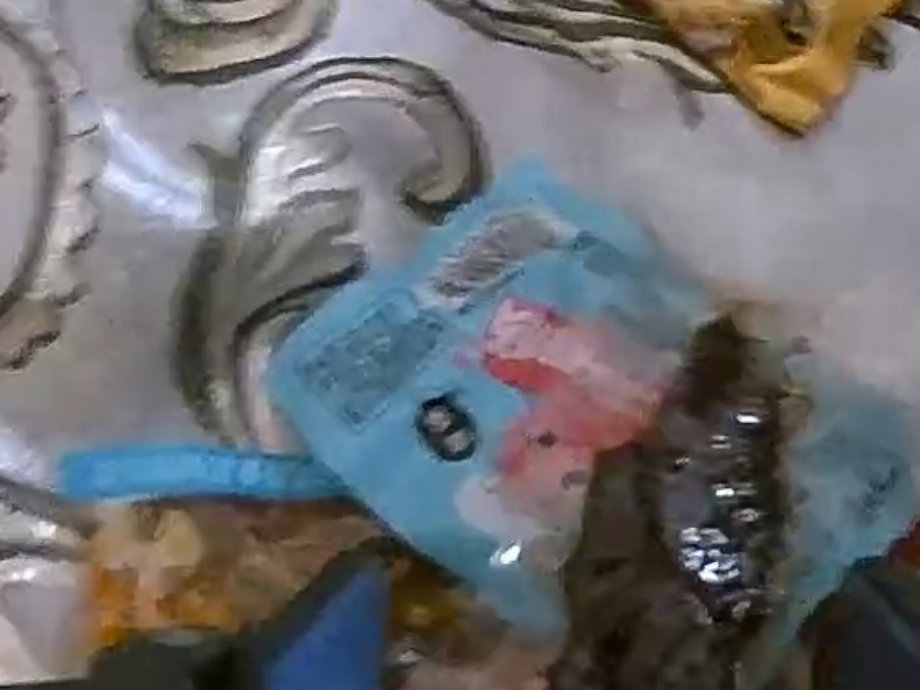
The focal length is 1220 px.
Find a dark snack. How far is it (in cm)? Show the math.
Pixel: (686, 515)
Edges: (560, 582), (751, 644)
Size in pixels = √((751 - 560)² + (644 - 582)²) = 201 px
Real size ≈ 2.6 cm
Distance = focal length · real size / size in pixels = 1220 · 2.6 / 201 = 15.8 cm
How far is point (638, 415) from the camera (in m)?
0.182
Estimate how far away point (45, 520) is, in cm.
17.5
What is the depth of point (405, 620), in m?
0.173
